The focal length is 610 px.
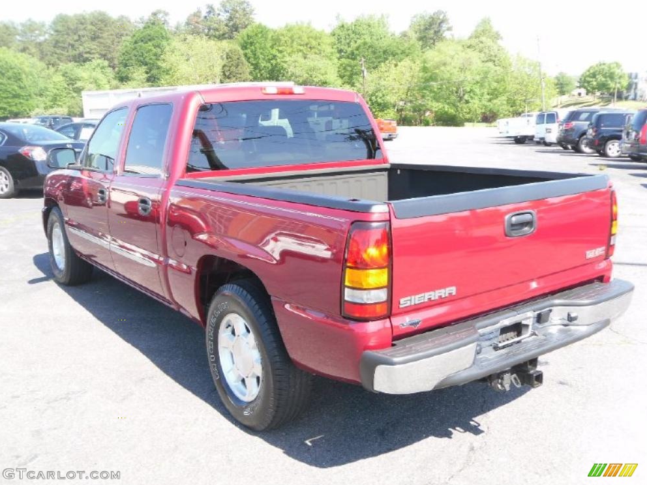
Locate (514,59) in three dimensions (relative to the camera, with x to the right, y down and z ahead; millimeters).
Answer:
(24311, -23235, 77942)

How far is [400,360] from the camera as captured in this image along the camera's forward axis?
2656mm

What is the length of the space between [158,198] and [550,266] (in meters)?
2.51

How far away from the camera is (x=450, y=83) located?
2922 inches

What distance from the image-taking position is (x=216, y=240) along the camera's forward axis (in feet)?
11.5

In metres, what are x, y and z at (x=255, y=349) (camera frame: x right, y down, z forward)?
(-0.38, 0.60, 3.40)

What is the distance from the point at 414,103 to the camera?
3015 inches

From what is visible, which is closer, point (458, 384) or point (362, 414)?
point (458, 384)

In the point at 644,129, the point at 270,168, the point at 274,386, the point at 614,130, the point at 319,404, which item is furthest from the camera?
the point at 614,130

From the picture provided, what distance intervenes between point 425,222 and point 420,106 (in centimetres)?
7583

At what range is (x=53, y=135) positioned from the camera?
13.9m

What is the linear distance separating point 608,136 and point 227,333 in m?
21.0

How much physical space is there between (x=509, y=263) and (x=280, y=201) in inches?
47.3

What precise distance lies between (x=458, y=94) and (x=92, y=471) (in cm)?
7536

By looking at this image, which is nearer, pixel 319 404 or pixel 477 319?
pixel 477 319

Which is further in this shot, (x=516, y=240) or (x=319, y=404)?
(x=319, y=404)

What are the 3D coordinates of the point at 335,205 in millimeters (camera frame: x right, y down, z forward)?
(55, -168, 2794)

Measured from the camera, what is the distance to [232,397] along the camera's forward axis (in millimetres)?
3627

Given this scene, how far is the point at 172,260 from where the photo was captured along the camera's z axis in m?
4.06

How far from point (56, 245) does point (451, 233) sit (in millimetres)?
5162

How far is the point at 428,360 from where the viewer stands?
8.90 feet

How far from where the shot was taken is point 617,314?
3550 millimetres

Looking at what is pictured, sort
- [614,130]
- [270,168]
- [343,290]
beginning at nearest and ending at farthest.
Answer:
1. [343,290]
2. [270,168]
3. [614,130]
